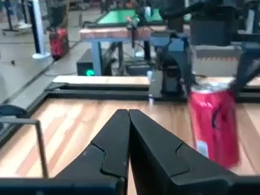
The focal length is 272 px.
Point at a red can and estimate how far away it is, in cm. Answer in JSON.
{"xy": [213, 123], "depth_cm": 37.4}
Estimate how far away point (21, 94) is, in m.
3.21
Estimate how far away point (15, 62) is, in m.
4.49
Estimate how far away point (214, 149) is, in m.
0.38
